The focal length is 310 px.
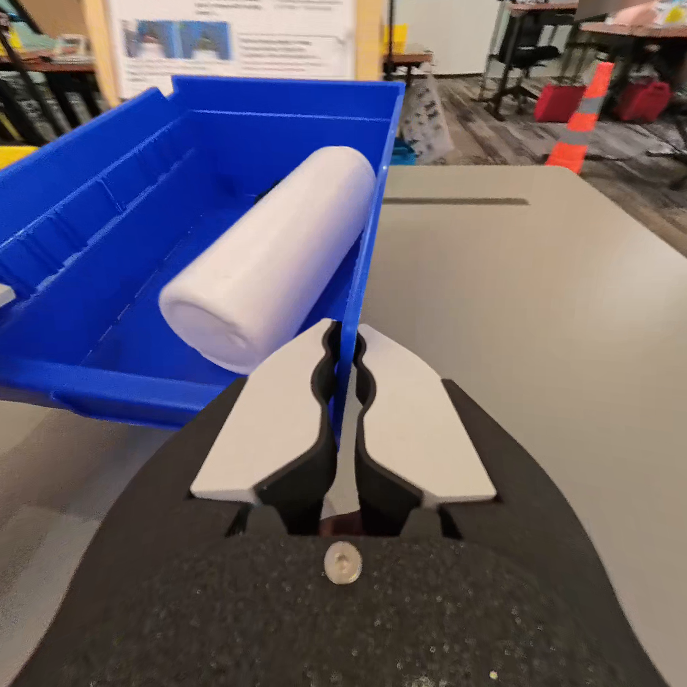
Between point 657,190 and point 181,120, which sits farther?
point 657,190

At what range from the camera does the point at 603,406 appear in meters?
0.237

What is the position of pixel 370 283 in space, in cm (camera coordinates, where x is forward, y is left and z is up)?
(35.4, -3.1, 6.9)

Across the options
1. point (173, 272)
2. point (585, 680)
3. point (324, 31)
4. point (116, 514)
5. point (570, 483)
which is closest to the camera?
point (585, 680)

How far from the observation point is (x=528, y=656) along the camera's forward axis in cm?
3.9

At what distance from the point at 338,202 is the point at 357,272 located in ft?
0.375

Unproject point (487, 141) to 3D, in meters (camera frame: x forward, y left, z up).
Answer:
(2.937, -1.366, 1.912)

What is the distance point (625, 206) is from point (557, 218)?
225.0 cm

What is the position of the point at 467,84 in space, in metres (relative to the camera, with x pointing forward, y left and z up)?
(4.905, -1.958, 4.080)

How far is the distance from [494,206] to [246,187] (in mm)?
374

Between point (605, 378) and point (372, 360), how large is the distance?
0.263 meters

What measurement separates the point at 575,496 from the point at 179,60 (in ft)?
1.915

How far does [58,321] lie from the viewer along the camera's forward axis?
0.646 ft

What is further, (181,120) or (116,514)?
(181,120)

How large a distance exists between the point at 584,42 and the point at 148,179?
5838mm

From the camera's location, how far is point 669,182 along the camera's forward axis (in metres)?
2.216

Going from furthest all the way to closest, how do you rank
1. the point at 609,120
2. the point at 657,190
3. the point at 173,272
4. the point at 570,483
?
the point at 609,120 → the point at 657,190 → the point at 173,272 → the point at 570,483

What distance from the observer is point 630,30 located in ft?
5.445

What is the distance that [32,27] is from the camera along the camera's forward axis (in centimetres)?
193.0

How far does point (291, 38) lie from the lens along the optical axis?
0.368 m

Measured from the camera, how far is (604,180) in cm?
225.5

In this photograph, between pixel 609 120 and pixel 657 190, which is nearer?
pixel 657 190

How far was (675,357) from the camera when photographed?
0.269 meters
